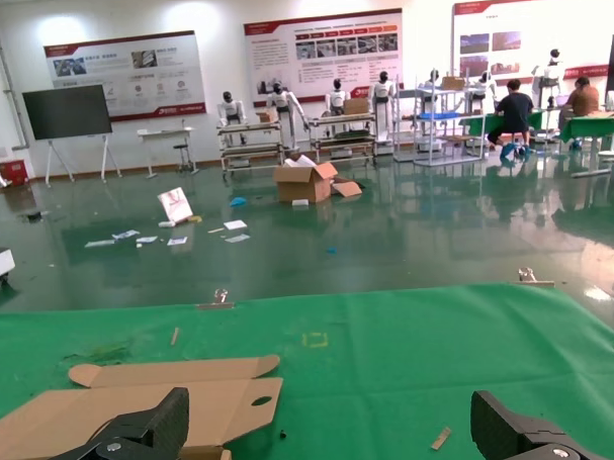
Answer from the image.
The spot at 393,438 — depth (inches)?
I'd say 16.9 in.
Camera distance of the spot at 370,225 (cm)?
Roughly 389.3 cm from the viewpoint.
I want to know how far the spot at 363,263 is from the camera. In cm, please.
Somewhere near 305.8 cm.
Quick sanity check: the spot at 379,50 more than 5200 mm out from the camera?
Yep
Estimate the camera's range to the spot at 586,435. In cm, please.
Roughly 40.9 cm from the viewpoint.
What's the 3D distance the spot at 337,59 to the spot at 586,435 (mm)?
Somewhere around 7232 mm.
